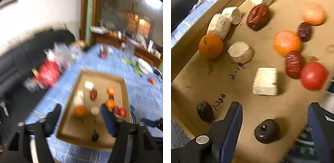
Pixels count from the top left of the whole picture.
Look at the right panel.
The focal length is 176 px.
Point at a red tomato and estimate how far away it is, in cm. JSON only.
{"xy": [314, 76], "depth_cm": 18.0}
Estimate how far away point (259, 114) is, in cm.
19.1
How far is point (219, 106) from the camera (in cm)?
20.4
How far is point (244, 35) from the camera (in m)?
0.26
